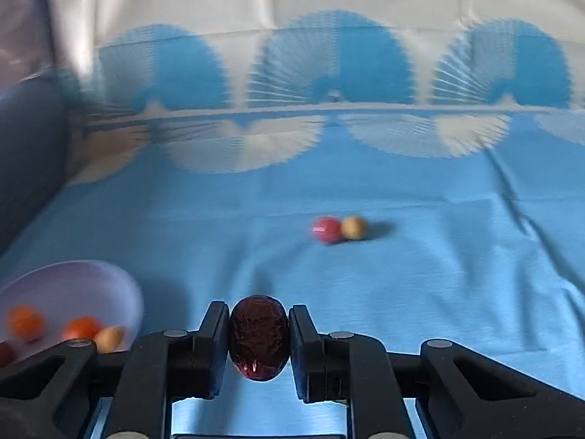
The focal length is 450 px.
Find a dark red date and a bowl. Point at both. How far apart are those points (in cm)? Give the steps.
Dark red date: pixel (258, 339), depth ≈ 12.6 cm
Bowl: pixel (68, 282), depth ≈ 44.6 cm
Offset across the image ≈ 21.1 cm
Depth offset = 44.6 - 12.6 = 32.0 cm
Straight-line distance = √(offset across the image² + depth offset²) = √(21.1² + 32.0²) = 38.3 cm
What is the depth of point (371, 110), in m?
0.682
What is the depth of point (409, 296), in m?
0.375
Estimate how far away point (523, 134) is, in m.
0.568
